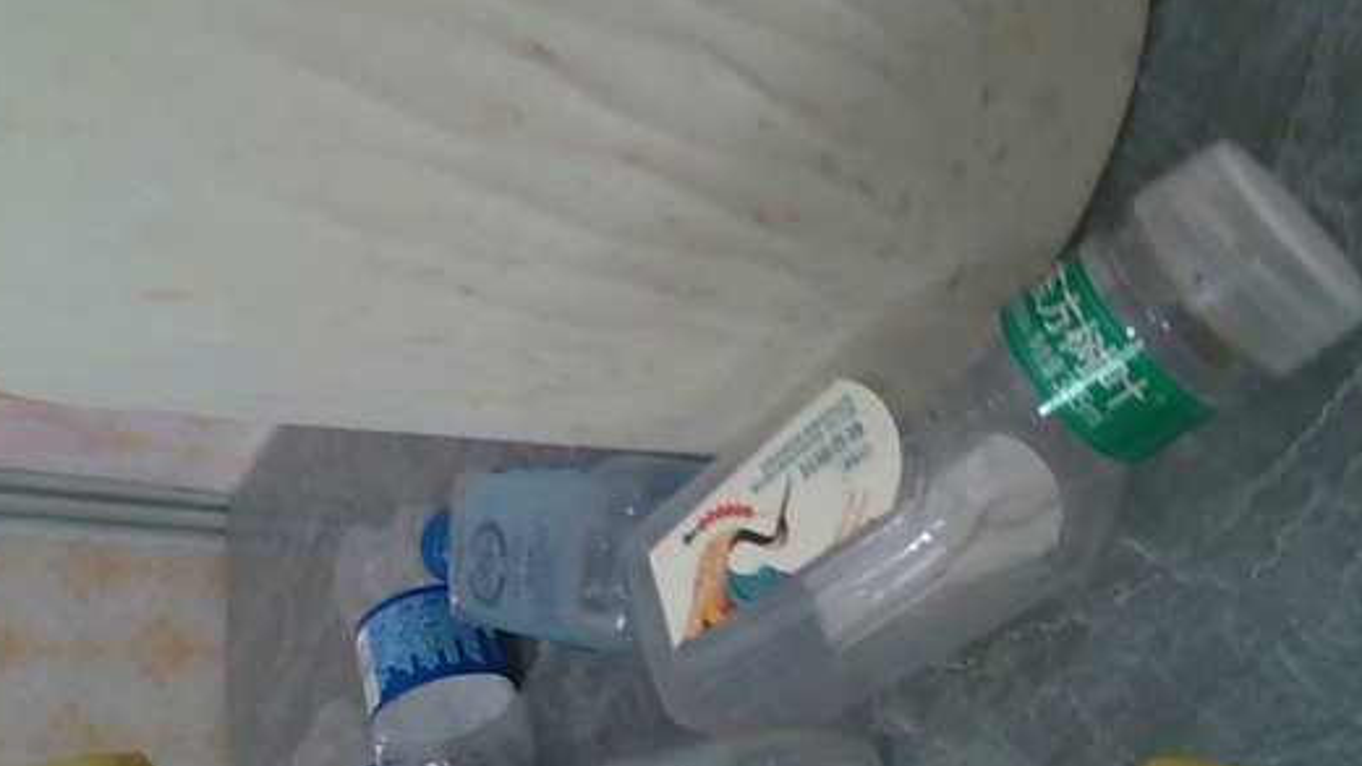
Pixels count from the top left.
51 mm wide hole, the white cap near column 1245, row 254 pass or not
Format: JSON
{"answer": true}
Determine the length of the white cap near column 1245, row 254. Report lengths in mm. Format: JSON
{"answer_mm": 38}
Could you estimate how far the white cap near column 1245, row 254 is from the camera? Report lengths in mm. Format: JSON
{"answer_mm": 164}
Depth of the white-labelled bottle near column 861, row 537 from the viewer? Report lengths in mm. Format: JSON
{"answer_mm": 202}
